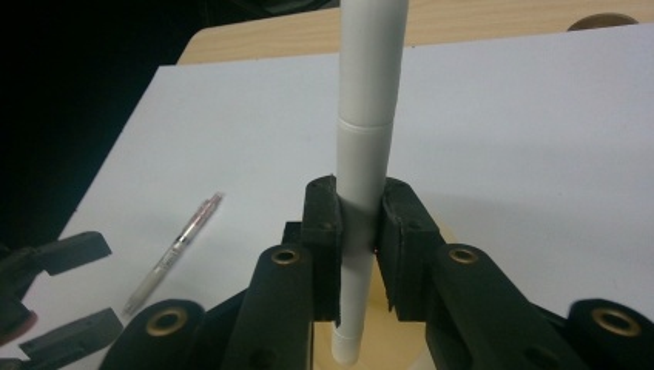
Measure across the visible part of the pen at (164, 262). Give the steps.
True size ≈ 14.5 cm
Edge pixels: (126, 313), (218, 193)
Size in the image = √((218 - 126)² + (313 - 193)²) = 151 px
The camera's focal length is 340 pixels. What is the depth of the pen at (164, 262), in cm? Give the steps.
Depth = focal length · true size / size in the image = 340 · 14.5 / 151 = 32.6 cm
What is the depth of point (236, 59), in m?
0.473
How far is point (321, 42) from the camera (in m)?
0.413
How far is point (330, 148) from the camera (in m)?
0.312
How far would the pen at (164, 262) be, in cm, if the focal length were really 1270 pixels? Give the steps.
Depth = focal length · true size / size in the image = 1270 · 14.5 / 151 = 122.0 cm
